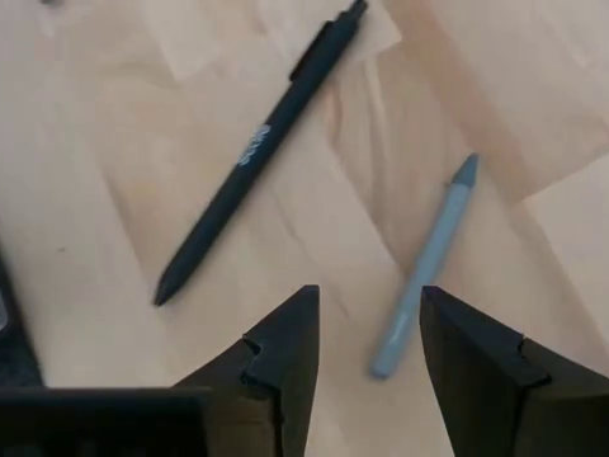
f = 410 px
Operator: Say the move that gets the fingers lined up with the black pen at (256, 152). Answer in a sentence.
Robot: Move 0.042 m left and 0.028 m up to align with the black pen at (256, 152).
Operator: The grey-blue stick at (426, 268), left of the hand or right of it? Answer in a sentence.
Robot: It's right for the grey-blue stick at (426, 268).
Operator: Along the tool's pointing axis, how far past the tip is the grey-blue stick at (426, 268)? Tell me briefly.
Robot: 0.037 m ahead.
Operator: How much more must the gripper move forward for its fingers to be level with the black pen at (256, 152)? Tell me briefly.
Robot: Estimated 0.065 m.
